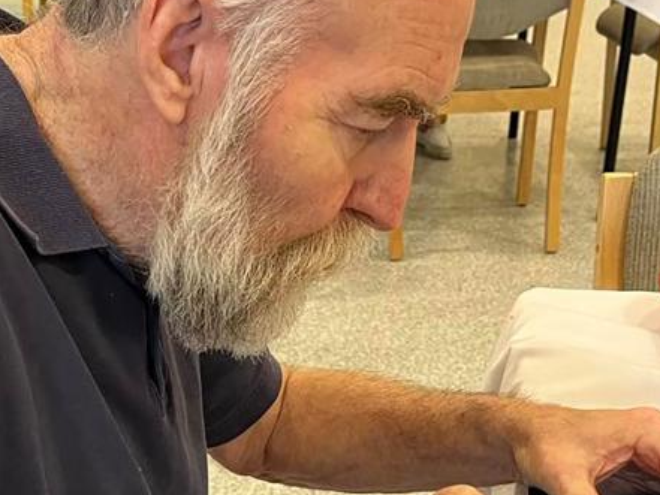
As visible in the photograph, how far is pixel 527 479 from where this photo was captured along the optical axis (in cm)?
106

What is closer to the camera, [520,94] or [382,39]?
[382,39]

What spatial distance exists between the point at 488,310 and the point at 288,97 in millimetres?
2182

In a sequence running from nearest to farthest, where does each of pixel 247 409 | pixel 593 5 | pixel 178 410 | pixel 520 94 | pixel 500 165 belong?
pixel 178 410 → pixel 247 409 → pixel 520 94 → pixel 500 165 → pixel 593 5

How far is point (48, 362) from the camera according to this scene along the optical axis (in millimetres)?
846

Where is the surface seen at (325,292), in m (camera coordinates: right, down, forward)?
(-0.01, 0.11, 3.04)

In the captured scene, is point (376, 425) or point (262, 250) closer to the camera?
point (262, 250)

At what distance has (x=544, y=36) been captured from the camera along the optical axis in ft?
12.1

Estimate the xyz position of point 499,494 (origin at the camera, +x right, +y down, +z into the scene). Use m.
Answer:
(0.17, 0.24, 1.23)

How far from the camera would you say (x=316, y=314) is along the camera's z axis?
294cm

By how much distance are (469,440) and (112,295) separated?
0.40m

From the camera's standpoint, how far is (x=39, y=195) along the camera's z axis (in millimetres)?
856

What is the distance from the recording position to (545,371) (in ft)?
4.00

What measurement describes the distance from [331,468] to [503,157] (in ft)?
9.37

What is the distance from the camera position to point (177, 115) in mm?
857

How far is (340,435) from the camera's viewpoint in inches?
48.9

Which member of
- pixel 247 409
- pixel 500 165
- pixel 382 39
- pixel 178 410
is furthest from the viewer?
pixel 500 165

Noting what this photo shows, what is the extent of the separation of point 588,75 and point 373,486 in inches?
156

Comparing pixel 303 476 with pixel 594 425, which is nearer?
pixel 594 425

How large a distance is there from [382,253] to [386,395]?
6.71ft

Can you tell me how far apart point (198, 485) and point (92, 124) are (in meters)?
0.34

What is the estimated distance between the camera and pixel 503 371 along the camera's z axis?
1321 mm

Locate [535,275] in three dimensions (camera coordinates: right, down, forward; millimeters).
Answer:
(521, 72, 3166)
